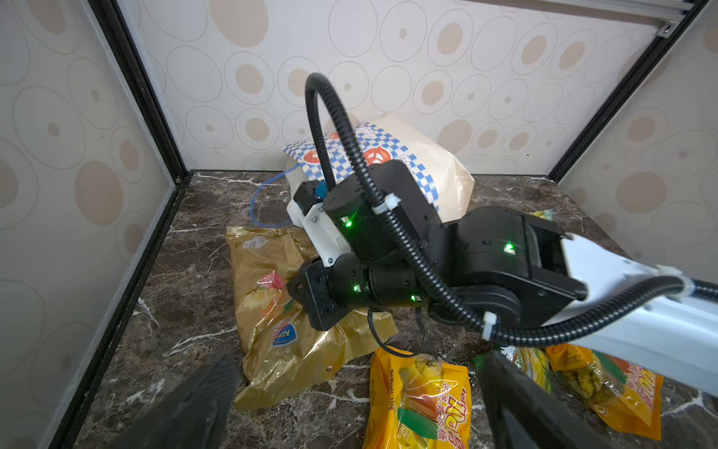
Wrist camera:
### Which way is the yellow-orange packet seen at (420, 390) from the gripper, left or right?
Easy: right.

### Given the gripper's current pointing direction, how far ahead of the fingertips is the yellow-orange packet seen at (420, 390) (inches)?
The yellow-orange packet seen at (420, 390) is 5.4 in ahead.

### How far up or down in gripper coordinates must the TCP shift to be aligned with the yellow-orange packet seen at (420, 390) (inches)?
The TCP, moving up or down in the gripper frame to center on the yellow-orange packet seen at (420, 390), needs to go 9.3 in down.

